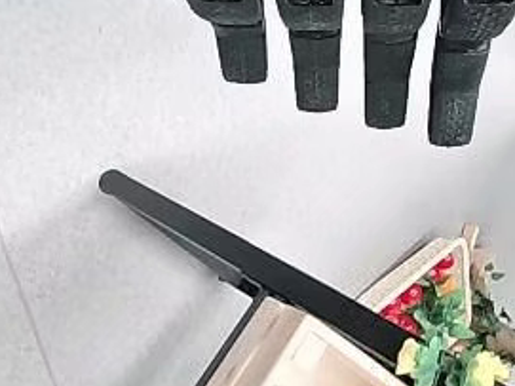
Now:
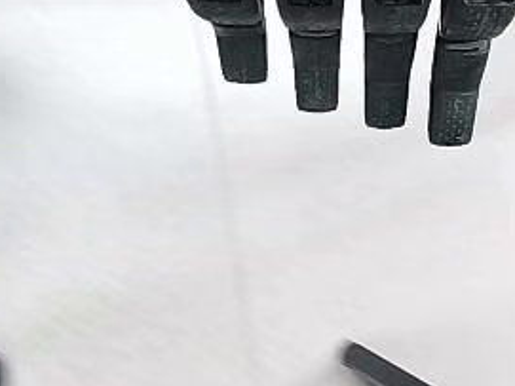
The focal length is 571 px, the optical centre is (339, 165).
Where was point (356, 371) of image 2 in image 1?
[117, 198]
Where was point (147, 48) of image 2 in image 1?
out of view
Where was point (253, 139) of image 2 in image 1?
out of view
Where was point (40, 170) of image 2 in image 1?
out of view
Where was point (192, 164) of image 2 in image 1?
out of view
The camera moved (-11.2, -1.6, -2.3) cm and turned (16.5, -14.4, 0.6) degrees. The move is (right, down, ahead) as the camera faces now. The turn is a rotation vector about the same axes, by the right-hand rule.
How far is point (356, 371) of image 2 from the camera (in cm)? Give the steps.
Match in image 1: (117, 198)
Lens distortion: small
With the camera's turn undone = (117, 198) rotated by (-16.5, 14.4, -0.6) degrees = (264, 365)
Shift in x = 264 - 356 = -92 px
Pixels from centre = 264 - 339 = -75 px
Depth = (focal length × move right - pixels from centre × move ahead) / shift = (571 × (-11.2) - (-75) × (-2.3)) / (-92) = (-6395.2 - 172.5) / (-92) = -6567.7 / (-92) = 71.4 cm
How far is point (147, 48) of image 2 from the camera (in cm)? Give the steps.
Match in image 1: out of view, so can't triangulate
Estimated depth ≈ 57.0 cm
